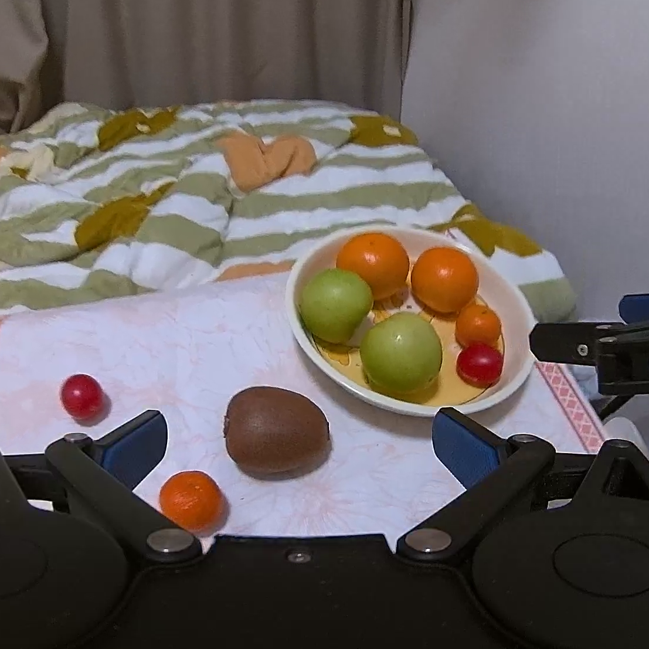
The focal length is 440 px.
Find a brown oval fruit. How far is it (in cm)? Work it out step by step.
Location: (272, 429)
Opposite edges: (223, 430), (328, 430)
Size in pixels = 328 - 223 = 105 px
True size ≈ 6.2 cm
Distance from the camera = focal length · true size / size in pixels = 440 · 6.2 / 105 = 26.0 cm
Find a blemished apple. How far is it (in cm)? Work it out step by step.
Location: (335, 305)
Opposite edges: (307, 284), (361, 323)
Size in pixels = √((361 - 307)² + (323 - 284)²) = 67 px
True size ≈ 4.7 cm
Distance from the camera = focal length · true size / size in pixels = 440 · 4.7 / 67 = 30.9 cm
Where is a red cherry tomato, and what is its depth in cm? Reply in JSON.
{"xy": [478, 363], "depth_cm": 29.6}
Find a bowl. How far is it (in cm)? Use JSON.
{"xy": [445, 389], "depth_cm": 30.3}
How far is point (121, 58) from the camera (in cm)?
111.6
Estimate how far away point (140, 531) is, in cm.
6.4
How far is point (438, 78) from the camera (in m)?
1.06
